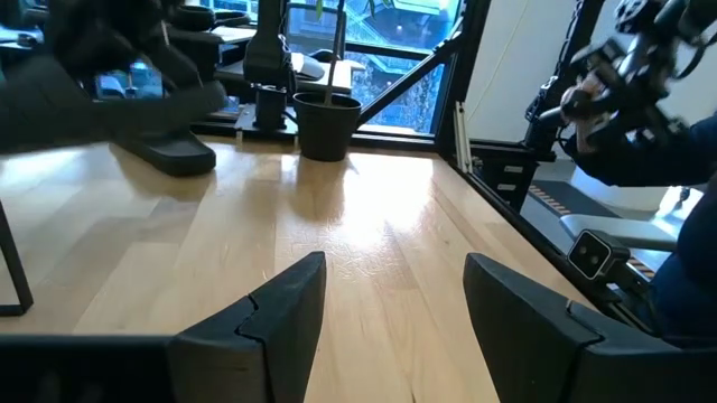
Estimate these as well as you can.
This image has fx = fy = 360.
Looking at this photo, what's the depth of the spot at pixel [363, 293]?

I'd estimate 13.6 inches.

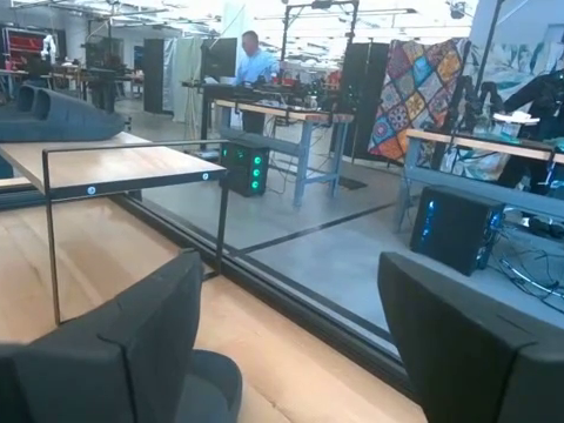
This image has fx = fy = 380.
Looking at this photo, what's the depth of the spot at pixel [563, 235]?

I'd estimate 101.8 inches.

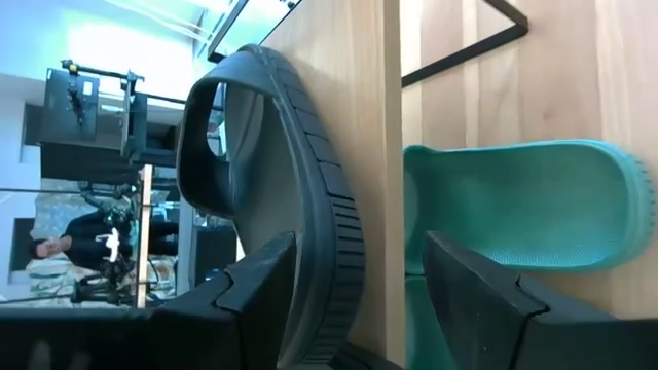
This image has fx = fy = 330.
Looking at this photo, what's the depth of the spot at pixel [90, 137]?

I'd estimate 101.1 inches.

